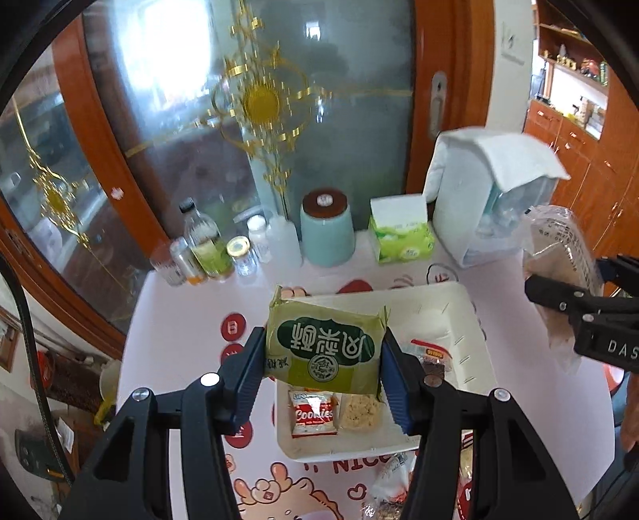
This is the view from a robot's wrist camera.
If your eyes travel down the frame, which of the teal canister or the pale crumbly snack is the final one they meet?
the pale crumbly snack
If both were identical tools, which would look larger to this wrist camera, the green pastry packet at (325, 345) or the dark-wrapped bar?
the green pastry packet
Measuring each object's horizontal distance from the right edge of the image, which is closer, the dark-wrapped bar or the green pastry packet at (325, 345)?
the dark-wrapped bar
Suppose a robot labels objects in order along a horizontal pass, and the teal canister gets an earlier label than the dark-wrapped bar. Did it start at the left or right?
left
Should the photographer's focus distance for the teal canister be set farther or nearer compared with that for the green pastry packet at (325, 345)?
farther
